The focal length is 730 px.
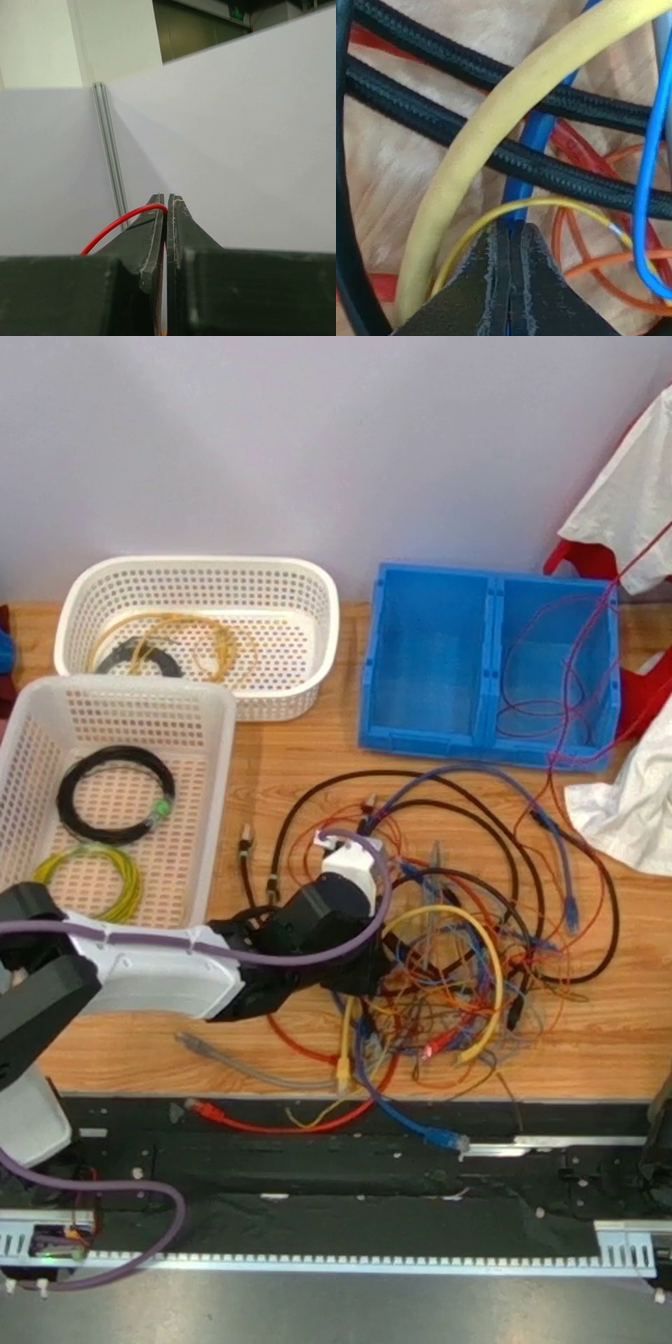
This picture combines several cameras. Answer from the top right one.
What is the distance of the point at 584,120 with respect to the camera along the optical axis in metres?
0.155

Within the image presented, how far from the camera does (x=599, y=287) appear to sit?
17.0cm

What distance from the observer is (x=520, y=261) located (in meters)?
0.119

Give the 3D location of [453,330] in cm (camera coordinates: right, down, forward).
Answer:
(-0.6, 2.0, 9.0)

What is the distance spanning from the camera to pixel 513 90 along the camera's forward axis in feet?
0.344

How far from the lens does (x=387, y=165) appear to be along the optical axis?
5.89 inches

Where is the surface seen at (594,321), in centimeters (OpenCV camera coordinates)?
(1.2, 2.0, 9.4)

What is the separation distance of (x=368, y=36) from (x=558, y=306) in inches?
2.78

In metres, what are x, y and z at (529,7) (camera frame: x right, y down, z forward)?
(0.005, -0.035, 0.156)

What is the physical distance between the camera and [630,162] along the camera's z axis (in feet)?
0.555

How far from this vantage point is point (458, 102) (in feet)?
0.503

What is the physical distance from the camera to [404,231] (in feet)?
0.501

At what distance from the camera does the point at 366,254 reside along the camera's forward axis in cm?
15.1
